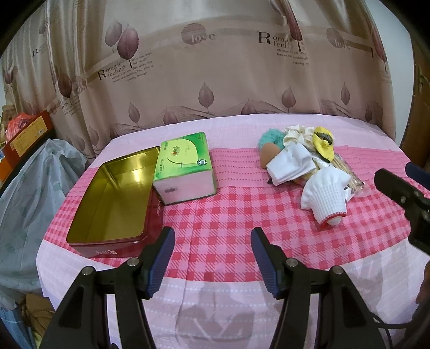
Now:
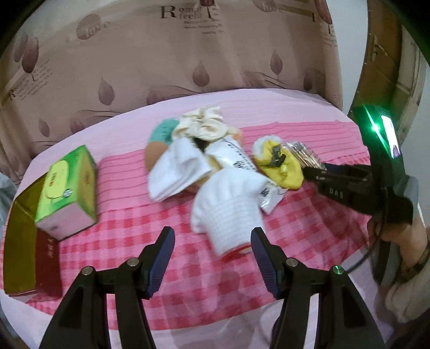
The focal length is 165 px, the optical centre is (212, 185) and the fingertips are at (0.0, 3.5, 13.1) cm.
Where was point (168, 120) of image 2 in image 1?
[273, 129]
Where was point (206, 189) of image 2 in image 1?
[315, 178]
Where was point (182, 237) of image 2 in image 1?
[293, 211]
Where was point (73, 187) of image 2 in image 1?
[207, 159]
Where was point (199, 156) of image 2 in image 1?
[311, 156]
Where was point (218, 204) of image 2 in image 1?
[323, 187]
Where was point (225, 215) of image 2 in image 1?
[327, 194]
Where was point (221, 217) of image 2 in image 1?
[324, 196]
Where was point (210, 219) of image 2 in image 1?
[316, 197]
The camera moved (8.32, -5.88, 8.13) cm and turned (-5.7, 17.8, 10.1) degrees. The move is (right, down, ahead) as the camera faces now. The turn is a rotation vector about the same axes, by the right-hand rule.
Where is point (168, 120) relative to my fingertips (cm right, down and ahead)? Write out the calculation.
Same point in image 1: (273, 129)
Lens distortion: too large to triangulate
Estimated depth ≈ 27.5 cm
Right of the camera ≈ -7.9 cm
Down from the camera ≈ -11.7 cm
Offset = (right, down, depth) - fingertips = (-7.9, -11.7, 27.5) - (0.0, 3.5, 13.1) = (-7.9, -15.2, 14.4) cm
Between the fingers? no
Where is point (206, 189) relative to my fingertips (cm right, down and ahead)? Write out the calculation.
Same point in image 1: (315, 178)
Lens distortion: too large to triangulate
Estimated depth ≈ 16.5 cm
Right of the camera = (x - centre x) · depth / focal length = (206 - 212) · 16.5 / 165 = -0.6 cm
Down from the camera = (y - centre y) · depth / focal length = (189 - 185) · 16.5 / 165 = 0.4 cm
Offset = (right, down, depth) - fingertips = (-0.6, 0.4, 16.5) - (0.0, 3.5, 13.1) = (-0.6, -3.1, 3.4) cm
Between the fingers? no
